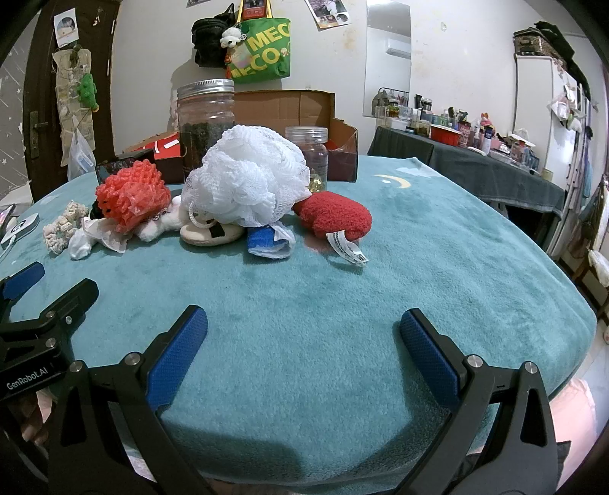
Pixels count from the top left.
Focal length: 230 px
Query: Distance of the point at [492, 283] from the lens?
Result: ~0.128 metres.
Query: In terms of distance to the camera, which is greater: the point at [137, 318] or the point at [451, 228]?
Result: The point at [451, 228].
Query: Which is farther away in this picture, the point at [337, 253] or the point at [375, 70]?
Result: The point at [375, 70].
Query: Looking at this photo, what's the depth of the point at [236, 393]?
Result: ~0.075 metres.
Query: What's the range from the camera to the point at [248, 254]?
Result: ~0.157 metres.
